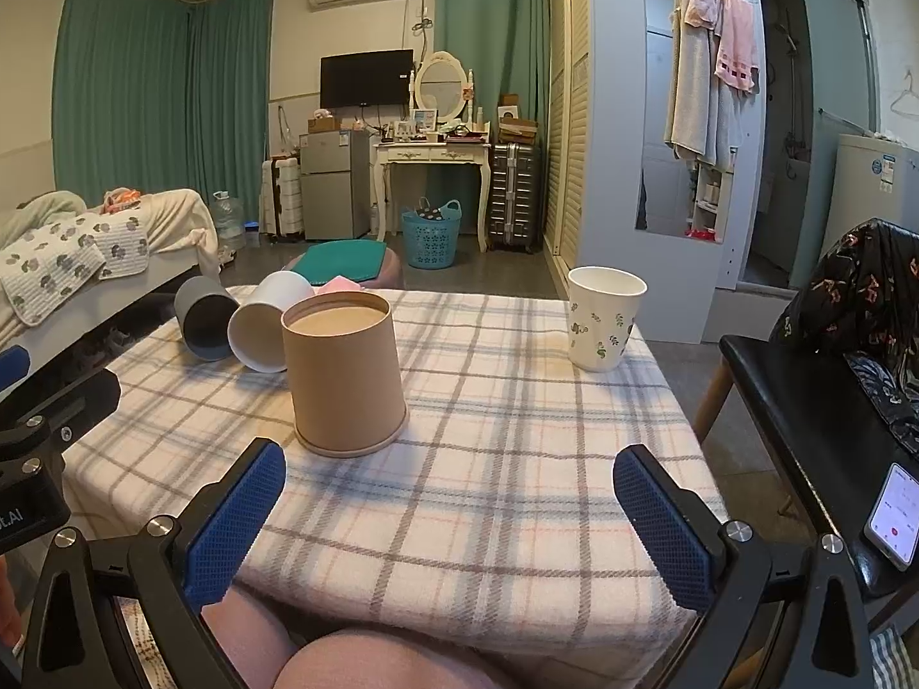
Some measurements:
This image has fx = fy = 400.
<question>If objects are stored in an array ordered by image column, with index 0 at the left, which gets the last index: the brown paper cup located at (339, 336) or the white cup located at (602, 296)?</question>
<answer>the white cup</answer>
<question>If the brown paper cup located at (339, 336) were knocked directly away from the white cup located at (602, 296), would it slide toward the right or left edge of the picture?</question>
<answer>left</answer>
